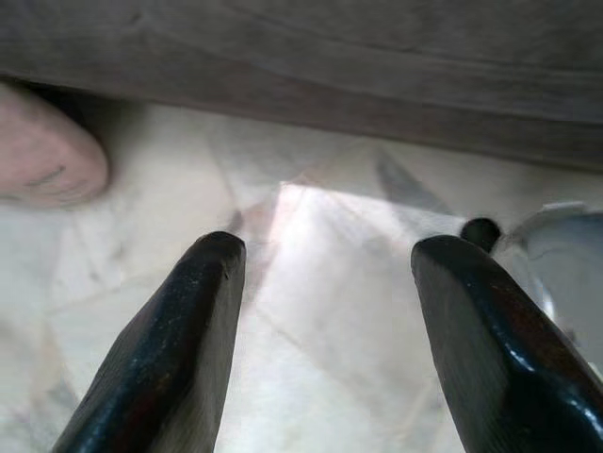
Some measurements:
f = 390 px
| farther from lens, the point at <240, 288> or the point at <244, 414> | point at <244, 414> |
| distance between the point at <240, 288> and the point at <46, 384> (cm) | 86.6 |
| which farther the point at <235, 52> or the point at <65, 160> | point at <65, 160> |
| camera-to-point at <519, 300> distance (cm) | 6.5 |
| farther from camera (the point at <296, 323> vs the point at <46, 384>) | point at <46, 384> |
